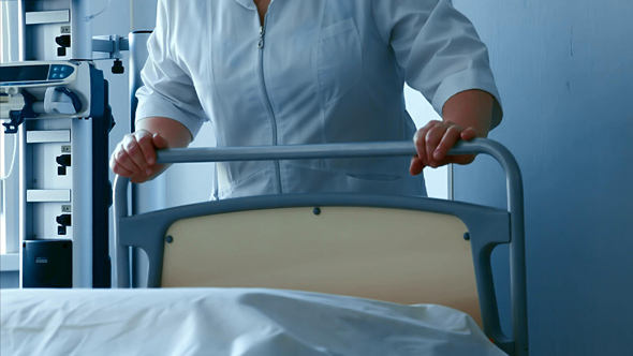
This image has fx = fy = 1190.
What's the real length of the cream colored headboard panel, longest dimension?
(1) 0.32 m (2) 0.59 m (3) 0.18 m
(2) 0.59 m
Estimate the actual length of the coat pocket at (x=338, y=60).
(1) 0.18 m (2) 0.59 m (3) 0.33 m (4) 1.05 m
(1) 0.18 m
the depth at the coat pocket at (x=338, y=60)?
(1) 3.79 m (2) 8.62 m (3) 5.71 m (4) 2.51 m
(4) 2.51 m
